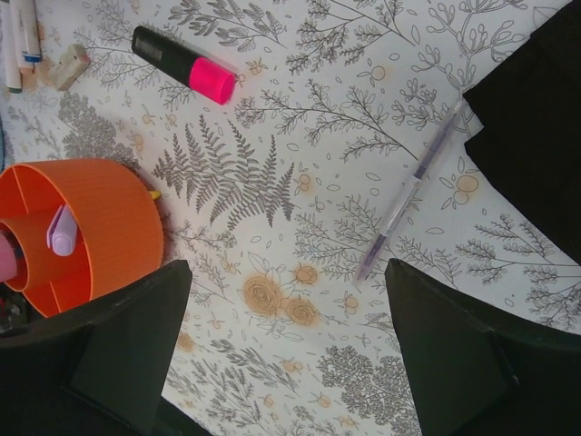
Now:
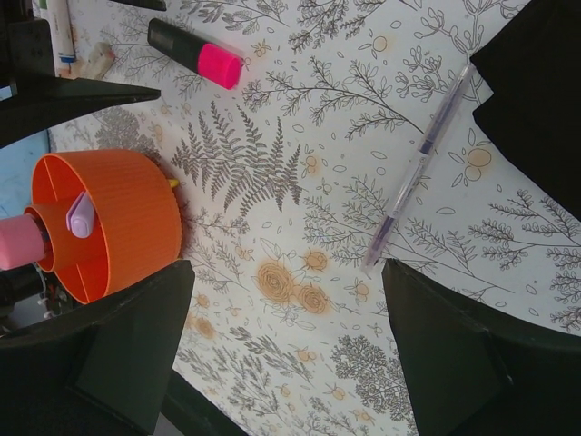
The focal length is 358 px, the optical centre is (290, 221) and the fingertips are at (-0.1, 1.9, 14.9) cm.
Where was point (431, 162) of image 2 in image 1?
[423, 186]
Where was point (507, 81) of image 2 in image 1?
[497, 118]
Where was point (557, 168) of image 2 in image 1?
[538, 197]
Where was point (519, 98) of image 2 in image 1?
[507, 134]
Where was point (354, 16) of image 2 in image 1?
[354, 45]
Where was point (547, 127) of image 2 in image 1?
[531, 161]
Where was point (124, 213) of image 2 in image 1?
[108, 227]
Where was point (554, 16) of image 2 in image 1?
[539, 66]
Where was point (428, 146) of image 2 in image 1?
[422, 172]
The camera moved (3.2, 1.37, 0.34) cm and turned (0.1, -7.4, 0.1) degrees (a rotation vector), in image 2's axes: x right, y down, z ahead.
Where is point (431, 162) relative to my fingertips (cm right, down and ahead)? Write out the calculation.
In image 1: (423, 186)
Lens distortion: small
Without the rotation = (423, 186) rotated by (-0.1, 7.4, -0.1) degrees = (478, 184)
Disparity in x = 478 - 431 = 47 px
Pixels from centre = 478 - 290 = 188 px
Depth = (focal length * move right - pixels from centre * move ahead) / disparity = (358 * 3.2 - 188 * 0.34) / 47 = (1145.6 - 63.92) / 47 = 1081.68 / 47 = 23.0 cm
Right of the camera = (x - centre x) * depth / focal length = (431 - 290) * 23.0 / 358 = 9.1 cm
Down from the camera = (y - centre y) * depth / focal length = (162 - 221) * 23.0 / 358 = -3.8 cm
From the fingertips = (right, down, depth) - fingertips = (9.1, -3.8, 23.0) - (-0.1, 1.9, 14.9) = (9.2, -5.7, 8.1) cm
Between the fingers? no
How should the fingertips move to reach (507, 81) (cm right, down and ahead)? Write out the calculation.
In image 1: (497, 118)
Lens distortion: small
Without the rotation = (497, 118) rotated by (-0.1, 7.4, -0.1) degrees = (564, 109)
Disparity in x = 564 - 507 = 57 px
Pixels from centre = 564 - 290 = 274 px
Depth = (focal length * move right - pixels from centre * move ahead) / disparity = (358 * 3.2 - 274 * 0.34) / 57 = (1145.6 - 93.16) / 57 = 1052.44 / 57 = 18.5 cm
Right of the camera: about 11.3 cm
Down from the camera: about -7.4 cm
From the fingertips = (right, down, depth) - fingertips = (11.3, -7.4, 18.5) - (-0.1, 1.9, 14.9) = (11.4, -9.3, 3.6) cm
Between the fingers? no
